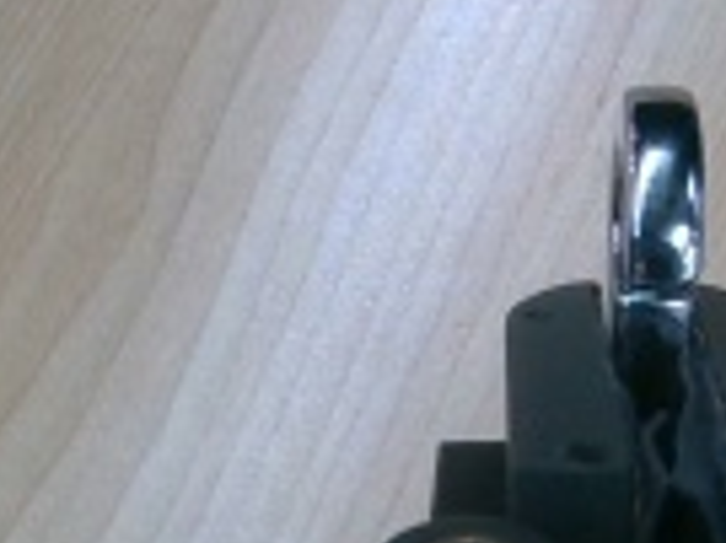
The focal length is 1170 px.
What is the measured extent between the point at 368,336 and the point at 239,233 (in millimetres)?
31

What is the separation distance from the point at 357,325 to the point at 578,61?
64 millimetres

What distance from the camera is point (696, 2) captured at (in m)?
0.22

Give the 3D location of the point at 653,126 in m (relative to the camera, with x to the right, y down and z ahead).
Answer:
(0.026, -0.013, 0.103)

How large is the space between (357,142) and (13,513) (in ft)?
0.30

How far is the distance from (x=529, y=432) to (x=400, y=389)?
0.12 metres

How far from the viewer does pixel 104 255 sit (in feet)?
0.75

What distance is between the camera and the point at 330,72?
231 mm

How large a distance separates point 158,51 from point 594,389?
0.530ft

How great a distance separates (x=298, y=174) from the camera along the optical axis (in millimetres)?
226

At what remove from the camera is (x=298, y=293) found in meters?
0.22

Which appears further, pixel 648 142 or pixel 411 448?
pixel 411 448

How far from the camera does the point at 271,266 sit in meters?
0.22

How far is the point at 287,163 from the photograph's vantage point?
0.23 meters

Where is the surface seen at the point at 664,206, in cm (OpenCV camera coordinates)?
(2.7, -0.6, 10.3)

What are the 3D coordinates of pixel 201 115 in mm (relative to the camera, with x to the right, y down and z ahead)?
(-29, -29, 234)

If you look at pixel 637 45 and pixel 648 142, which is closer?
pixel 648 142

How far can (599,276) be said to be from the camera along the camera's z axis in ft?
0.69

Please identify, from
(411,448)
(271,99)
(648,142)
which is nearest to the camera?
(648,142)

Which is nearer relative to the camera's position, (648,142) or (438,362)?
(648,142)

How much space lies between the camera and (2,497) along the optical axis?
22.1 centimetres

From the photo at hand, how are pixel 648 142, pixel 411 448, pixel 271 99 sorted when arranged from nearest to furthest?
pixel 648 142
pixel 411 448
pixel 271 99
